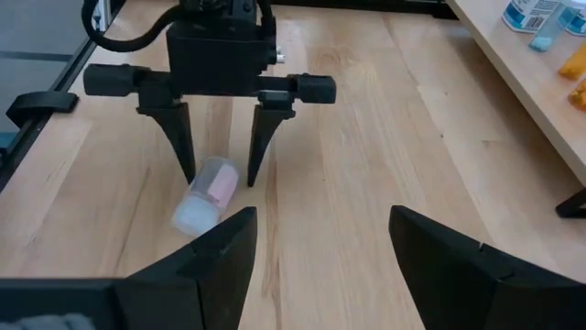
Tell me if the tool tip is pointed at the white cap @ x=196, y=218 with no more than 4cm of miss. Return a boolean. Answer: false
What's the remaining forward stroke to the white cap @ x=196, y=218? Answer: approx. 10.8cm
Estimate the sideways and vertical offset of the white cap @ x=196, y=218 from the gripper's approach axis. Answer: 8.8cm left, then 6.5cm down
